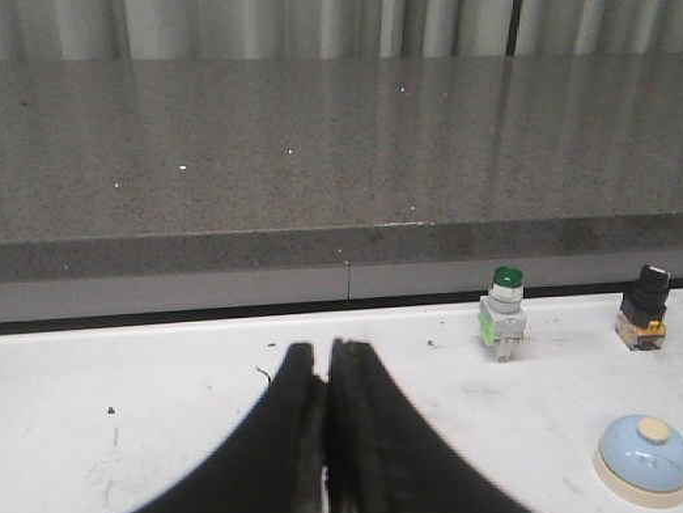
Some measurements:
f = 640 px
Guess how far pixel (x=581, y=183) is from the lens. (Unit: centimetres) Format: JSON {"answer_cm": 67.1}
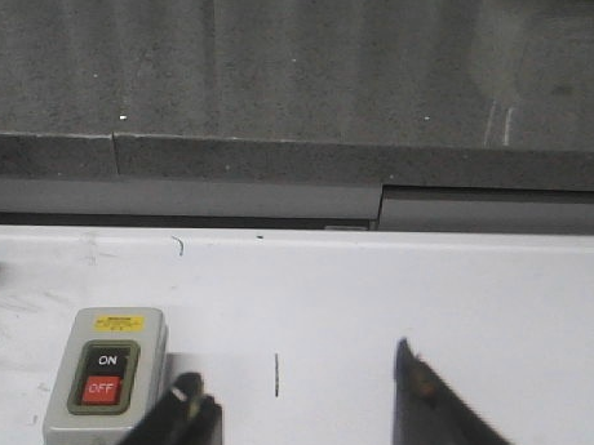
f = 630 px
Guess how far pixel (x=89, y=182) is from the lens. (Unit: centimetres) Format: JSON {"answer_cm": 53.8}
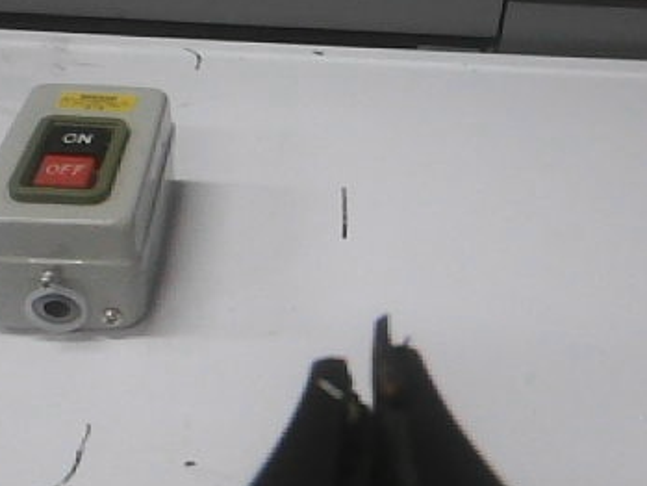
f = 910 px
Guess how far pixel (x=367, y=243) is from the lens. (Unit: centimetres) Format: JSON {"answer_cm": 38.3}
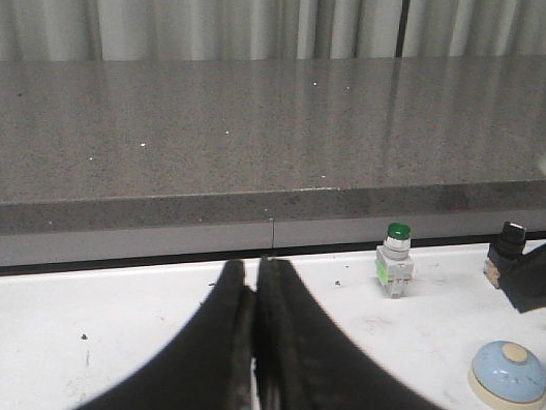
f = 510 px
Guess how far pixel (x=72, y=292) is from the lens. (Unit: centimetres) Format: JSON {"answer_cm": 56.7}
